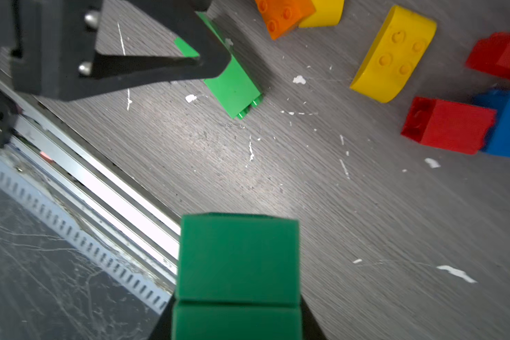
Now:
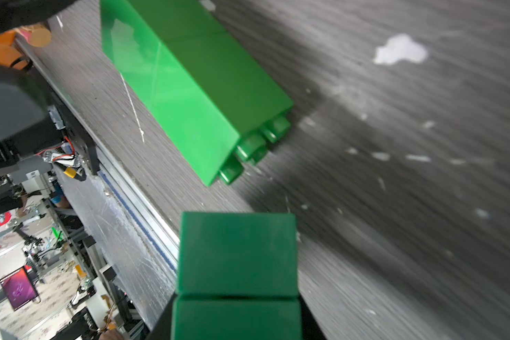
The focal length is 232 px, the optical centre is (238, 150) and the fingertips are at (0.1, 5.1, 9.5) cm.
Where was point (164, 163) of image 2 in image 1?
[153, 129]
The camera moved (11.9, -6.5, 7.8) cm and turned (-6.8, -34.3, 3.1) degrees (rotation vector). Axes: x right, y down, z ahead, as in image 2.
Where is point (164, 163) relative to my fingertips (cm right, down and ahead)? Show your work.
Same point in image 1: (153, 129)
Lens distortion: small
Without the rotation = (153, 129) rotated by (6.8, 34.3, -3.1) degrees = (295, 102)
Parallax in x = 295 - 164 = 131 px
Pixels from centre = 295 - 238 = 57 px
Depth = (focal length * move right - pixels from centre * move ahead) / parallax = (232 * 11.9 - 57 * 7.8) / 131 = (2760.8 - 444.6) / 131 = 2316.2 / 131 = 17.7 cm
Right of the camera = (x - centre x) * depth / focal length = (164 - 238) * 17.7 / 232 = -5.6 cm
Down from the camera = (y - centre y) * depth / focal length = (163 - 150) * 17.7 / 232 = 1.0 cm
Offset = (right, down, depth) - fingertips = (-5.6, 1.0, 17.7) - (0.1, 5.1, 9.5) = (-5.7, -4.1, 8.2) cm
Between the fingers? no
